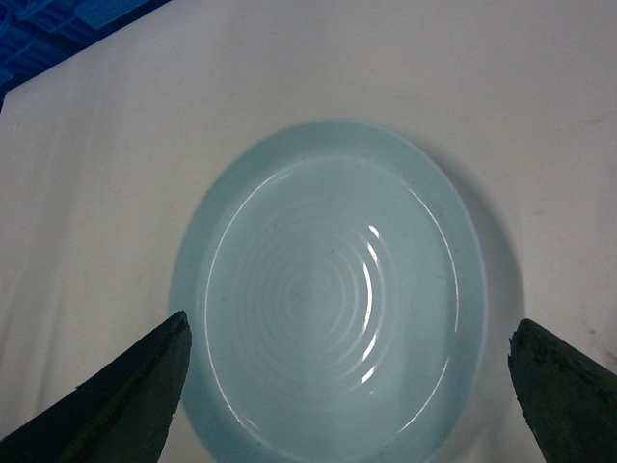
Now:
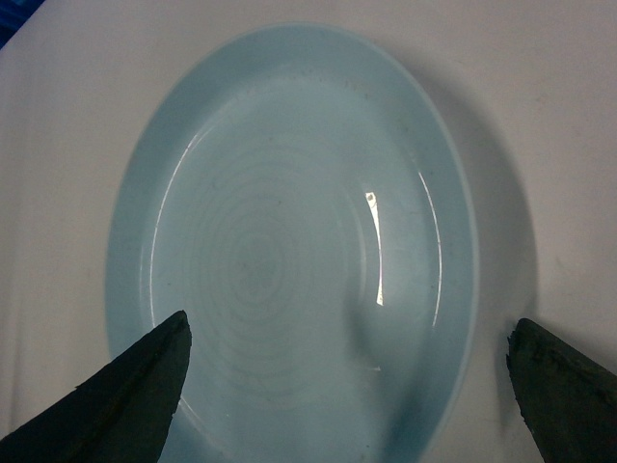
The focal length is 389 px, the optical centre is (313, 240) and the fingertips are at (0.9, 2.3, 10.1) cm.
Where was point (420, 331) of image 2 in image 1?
[435, 364]
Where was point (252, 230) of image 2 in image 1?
[306, 267]
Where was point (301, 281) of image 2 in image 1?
[344, 314]
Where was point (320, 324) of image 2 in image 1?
[356, 349]
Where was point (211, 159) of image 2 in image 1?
[274, 204]
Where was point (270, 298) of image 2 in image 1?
[315, 324]
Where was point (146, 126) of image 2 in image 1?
[223, 171]
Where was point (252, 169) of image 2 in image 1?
[311, 219]
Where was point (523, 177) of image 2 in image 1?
[521, 264]
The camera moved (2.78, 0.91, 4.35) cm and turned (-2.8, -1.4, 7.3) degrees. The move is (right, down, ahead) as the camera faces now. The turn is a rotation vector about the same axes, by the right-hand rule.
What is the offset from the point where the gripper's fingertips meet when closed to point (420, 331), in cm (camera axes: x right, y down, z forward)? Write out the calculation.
Same point in image 1: (435, 364)
Lens distortion: small
With the camera's turn undone = (435, 364) rotated by (2.8, 1.4, -7.3) degrees = (457, 327)
Parallax in x = 457 - 420 = 37 px
Pixels from centre = 457 - 313 = 144 px
Depth = (focal length * move right - pixels from centre * move ahead) / parallax = (389 * 2.78 - 144 * 4.35) / 37 = (1081.42 - 626.4) / 37 = 455.02 / 37 = 12.3 cm
Right of the camera = (x - centre x) * depth / focal length = (420 - 313) * 12.3 / 389 = 3.4 cm
Down from the camera = (y - centre y) * depth / focal length = (331 - 240) * 12.3 / 389 = 2.9 cm
Offset = (right, down, depth) - fingertips = (3.4, 2.9, 12.3) - (0.9, 2.3, 10.1) = (2.5, 0.6, 2.2) cm
Between the fingers? no
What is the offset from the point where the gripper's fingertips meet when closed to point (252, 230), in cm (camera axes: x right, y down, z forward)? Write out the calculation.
Same point in image 1: (306, 267)
Lens distortion: small
With the camera's turn undone = (306, 267) rotated by (2.8, 1.4, -7.3) degrees = (318, 248)
Parallax in x = 318 - 252 = 66 px
Pixels from centre = 318 - 313 = 5 px
Depth = (focal length * move right - pixels from centre * move ahead) / parallax = (389 * 2.78 - 5 * 4.35) / 66 = (1081.42 - 21.75) / 66 = 1059.67 / 66 = 16.1 cm
Right of the camera = (x - centre x) * depth / focal length = (252 - 313) * 16.1 / 389 = -2.5 cm
Down from the camera = (y - centre y) * depth / focal length = (230 - 240) * 16.1 / 389 = -0.4 cm
Offset = (right, down, depth) - fingertips = (-2.5, -0.4, 16.1) - (0.9, 2.3, 10.1) = (-3.4, -2.7, 6.0) cm
Between the fingers? no
